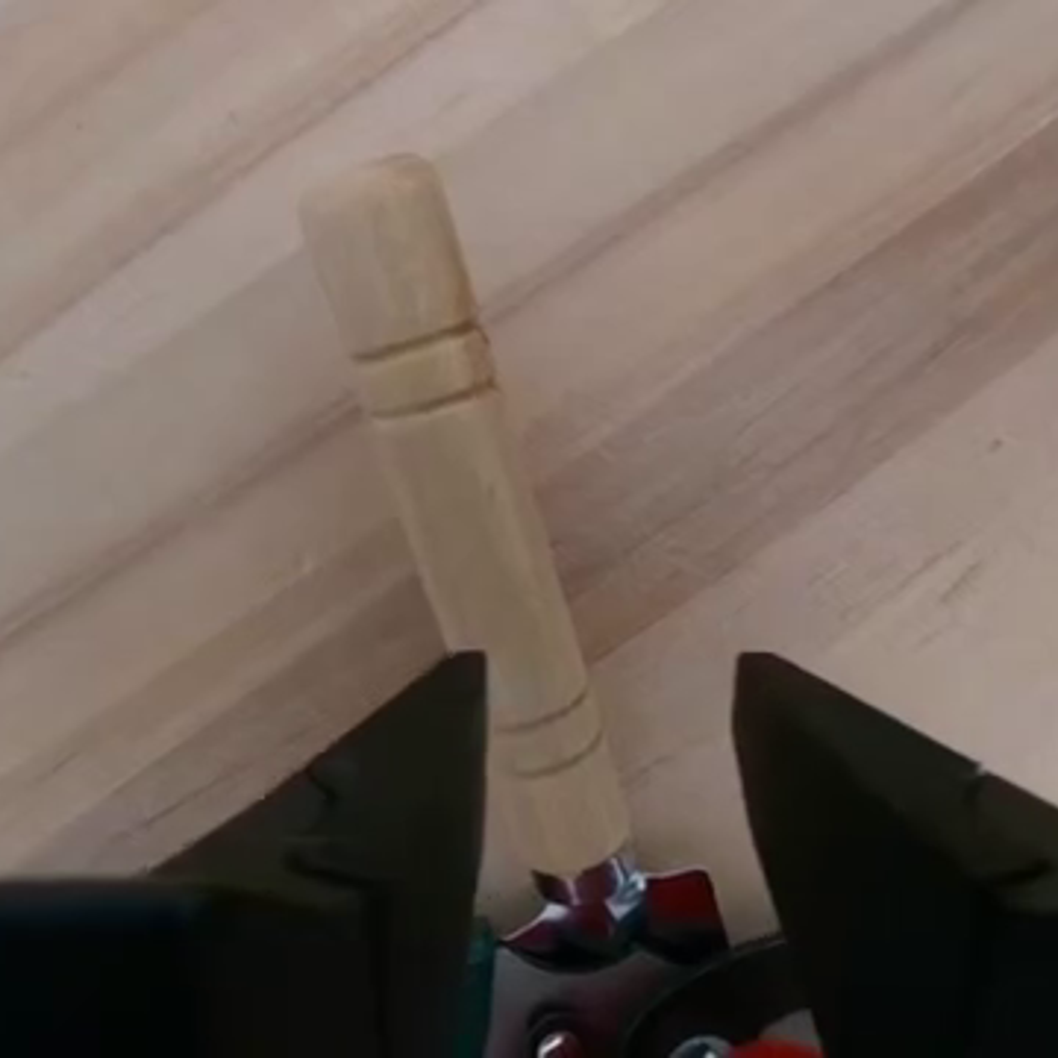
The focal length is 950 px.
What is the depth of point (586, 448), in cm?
14.0
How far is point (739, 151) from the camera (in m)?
0.140
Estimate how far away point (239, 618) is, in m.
0.134
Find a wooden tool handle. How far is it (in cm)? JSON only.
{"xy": [377, 218], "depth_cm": 10.5}
